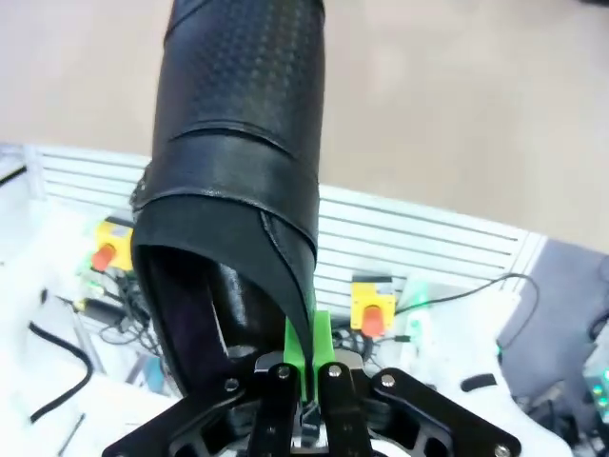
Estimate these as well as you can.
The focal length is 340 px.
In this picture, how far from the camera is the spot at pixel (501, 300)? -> 57.3cm
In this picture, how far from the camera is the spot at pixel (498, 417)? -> 36.5cm
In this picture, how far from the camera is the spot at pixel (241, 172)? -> 9.9cm
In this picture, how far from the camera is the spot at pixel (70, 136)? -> 38.5cm
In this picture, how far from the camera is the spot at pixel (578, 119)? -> 29.1cm
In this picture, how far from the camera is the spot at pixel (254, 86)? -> 10.6cm
